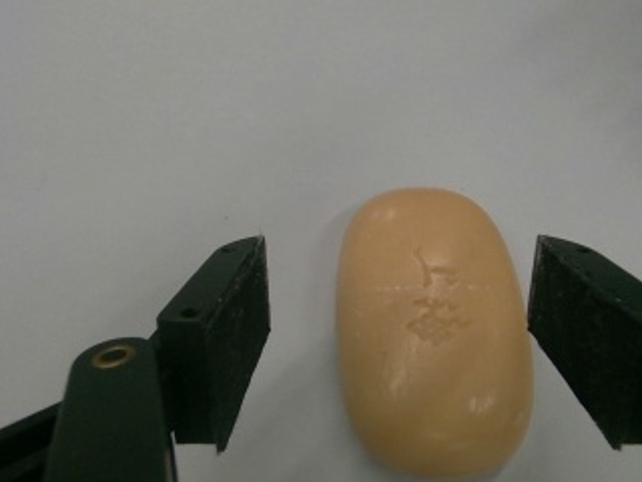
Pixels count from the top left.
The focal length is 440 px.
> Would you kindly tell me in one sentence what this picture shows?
The picture shows a tan, soap-like bar with embossed markings resting on a plain pale surface between two dark gripper jaws.
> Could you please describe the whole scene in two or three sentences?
A tan, rounded oblong object that looks like a bar of soap lies on a plain pale grey surface, with faint markings pressed into its top. Dark gripper jaws reach in from the left and right, one on either side of it. Nothing else is lying on the surface in view.
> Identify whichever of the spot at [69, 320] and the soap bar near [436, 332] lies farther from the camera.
the spot at [69, 320]
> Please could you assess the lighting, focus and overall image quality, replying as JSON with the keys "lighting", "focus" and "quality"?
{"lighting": "soft and somewhat dim, with faint shadows", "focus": "slightly soft, but the main shapes are clear", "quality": "modest, with low resolution"}
